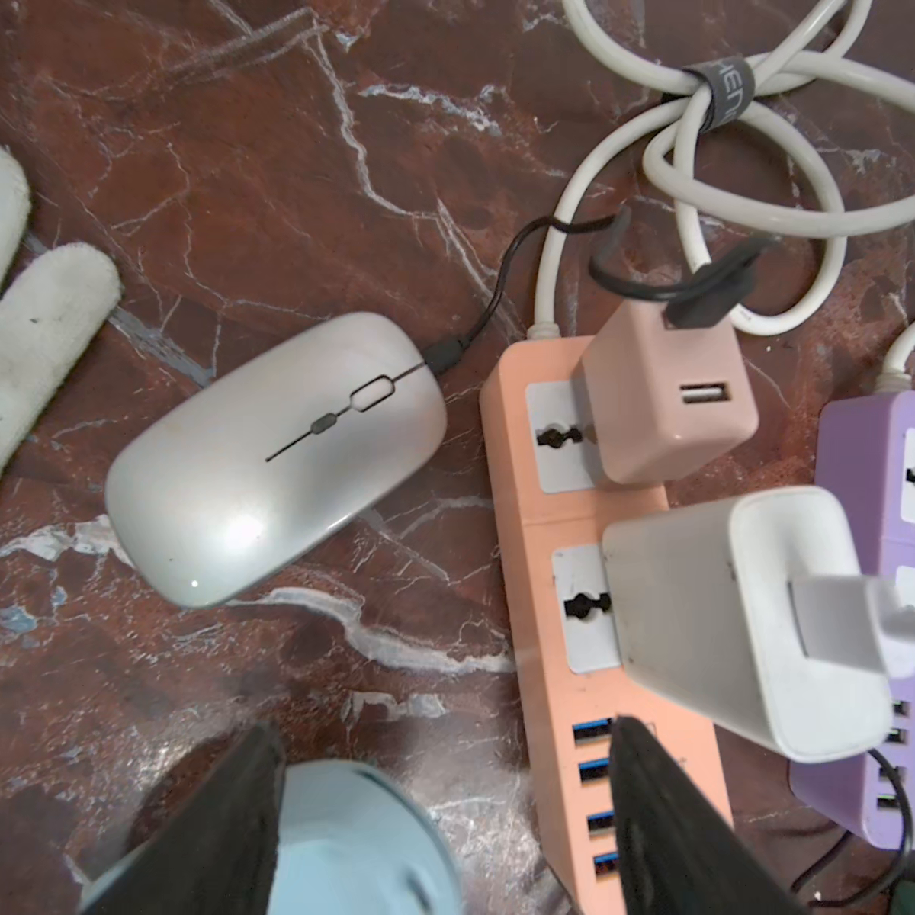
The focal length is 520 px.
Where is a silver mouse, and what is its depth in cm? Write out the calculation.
Pixel: (290, 446)
Endpoints: (129, 556), (421, 356)
Span in the image = √((421 − 129)² + (556 − 356)²) = 354 px
Physical span ≈ 10.5 cm
Distance = focal length × physical span ÷ span in the image = 520 × 10.5 ÷ 354 = 15.4 cm
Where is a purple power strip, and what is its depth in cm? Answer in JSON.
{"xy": [864, 468], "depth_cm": 20.4}
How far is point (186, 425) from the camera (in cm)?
15.2
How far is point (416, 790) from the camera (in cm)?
18.2
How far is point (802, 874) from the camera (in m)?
0.210
